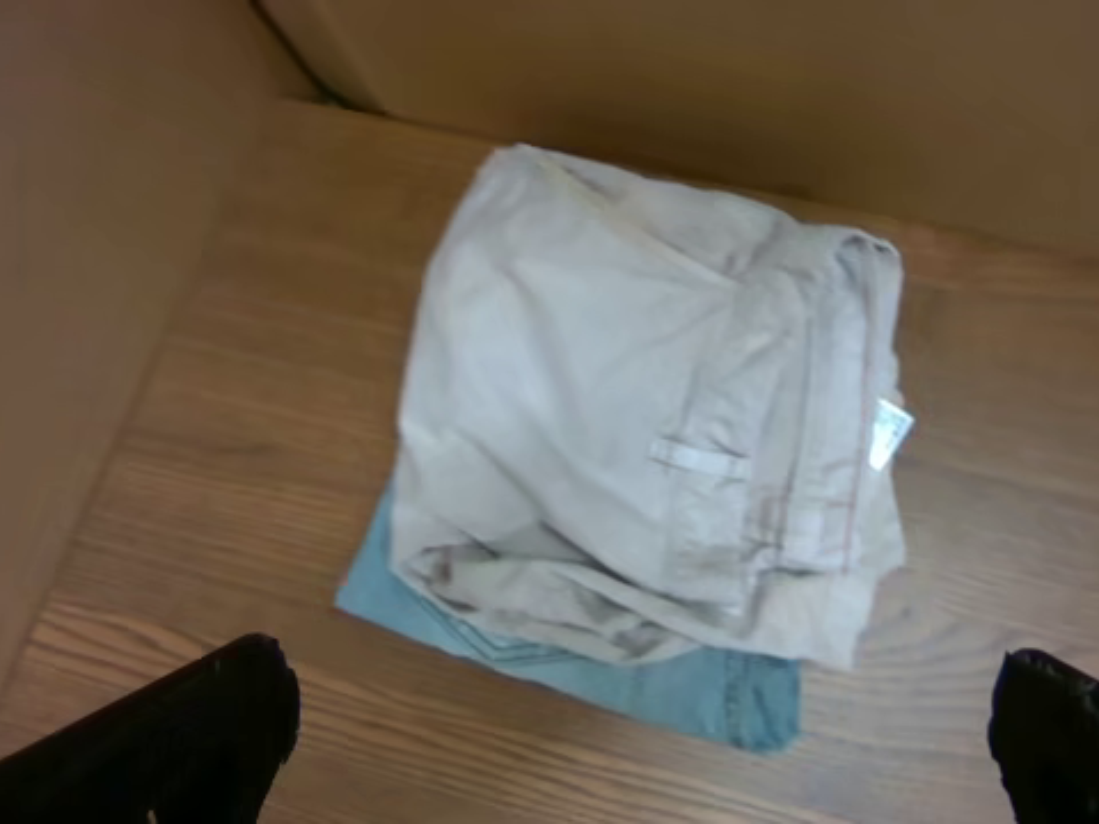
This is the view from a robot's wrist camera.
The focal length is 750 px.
What distance is the denim from the camera at? Give it in mm.
Answer: 391
In this image, is the shorts narrower than 100 millimetres?
Answer: no
how far the denim seen at (x=598, y=660) from the shorts seen at (x=642, y=436)
Give it in mm.
Answer: 120
